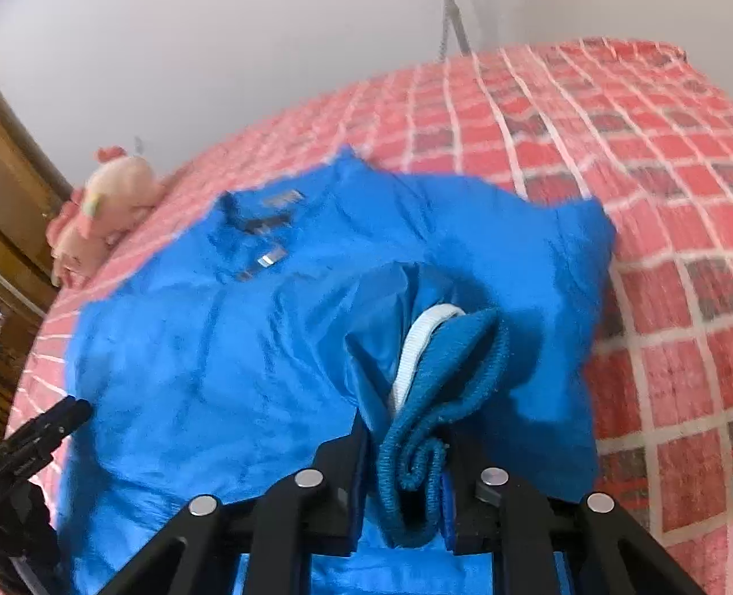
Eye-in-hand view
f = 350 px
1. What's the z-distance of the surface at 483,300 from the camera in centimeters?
The depth is 14.3 centimeters.
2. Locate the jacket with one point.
228,361
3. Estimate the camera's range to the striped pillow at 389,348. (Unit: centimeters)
I don't see the striped pillow anywhere in the frame.
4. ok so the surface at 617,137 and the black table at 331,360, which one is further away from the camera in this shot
I don't see a black table.
